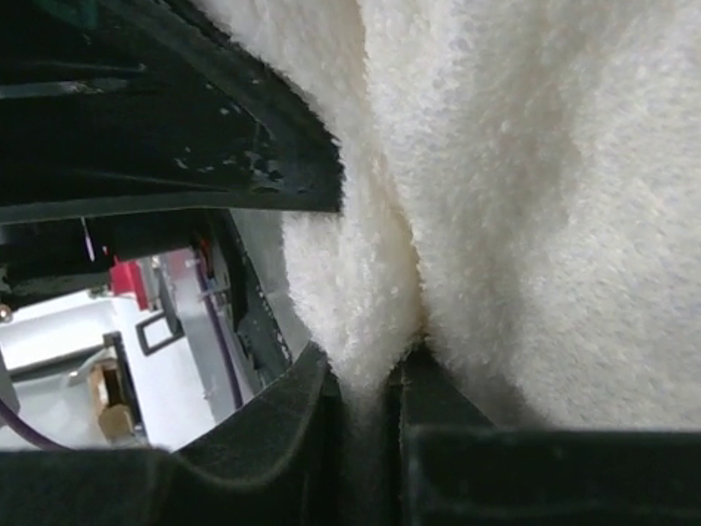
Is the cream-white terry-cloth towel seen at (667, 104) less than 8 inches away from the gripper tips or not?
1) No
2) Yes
2)
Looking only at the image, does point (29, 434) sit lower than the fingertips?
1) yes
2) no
1)
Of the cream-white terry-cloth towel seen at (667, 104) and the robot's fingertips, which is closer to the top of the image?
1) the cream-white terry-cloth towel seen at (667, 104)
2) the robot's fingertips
1)
